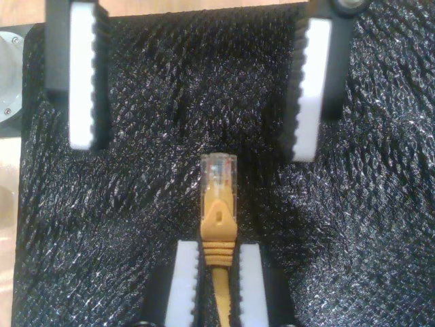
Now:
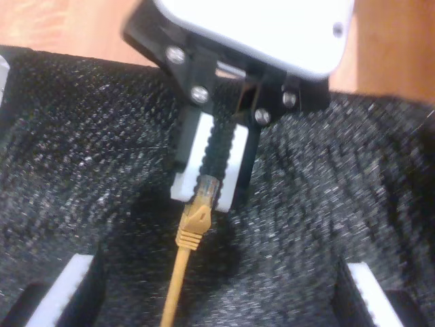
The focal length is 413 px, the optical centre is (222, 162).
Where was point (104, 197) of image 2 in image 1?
[144, 173]
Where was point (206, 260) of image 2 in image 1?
[269, 228]
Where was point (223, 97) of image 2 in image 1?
[260, 31]
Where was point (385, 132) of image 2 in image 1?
out of view
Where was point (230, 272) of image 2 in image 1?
[299, 237]
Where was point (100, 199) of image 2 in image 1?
[141, 175]
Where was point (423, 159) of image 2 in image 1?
out of view
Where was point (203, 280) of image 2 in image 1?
[269, 250]
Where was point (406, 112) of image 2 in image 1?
out of view
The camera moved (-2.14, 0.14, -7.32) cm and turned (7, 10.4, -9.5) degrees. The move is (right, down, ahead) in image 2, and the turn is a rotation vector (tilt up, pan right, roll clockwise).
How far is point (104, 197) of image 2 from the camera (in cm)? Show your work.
In image 1: (144, 173)
Lens distortion: small
Without the rotation = (144, 173) rotated by (-7, -10.4, 9.5) degrees = (57, 205)
Parallax in x = 57 − 104 = -47 px
Pixels from centre = 57 − 222 = -165 px
Depth = (focal length × move right − pixels from centre × move ahead) / parallax = (413 × (-2.14) − (-165) × (-7.32)) / (-47) = (-883.82 − 1207.8) / (-47) = -2091.62 / (-47) = 44.5 cm
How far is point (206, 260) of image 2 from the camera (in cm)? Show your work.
In image 1: (269, 228)
Lens distortion: small
Without the rotation = (269, 228) rotated by (-7, -10.4, 9.5) degrees = (178, 282)
Parallax in x = 178 − 206 = -28 px
Pixels from centre = 178 − 222 = -44 px
Depth = (focal length × move right − pixels from centre × move ahead) / parallax = (413 × (-2.14) − (-44) × (-7.32)) / (-28) = (-883.82 − 322.08) / (-28) = -1205.9 / (-28) = 43.1 cm
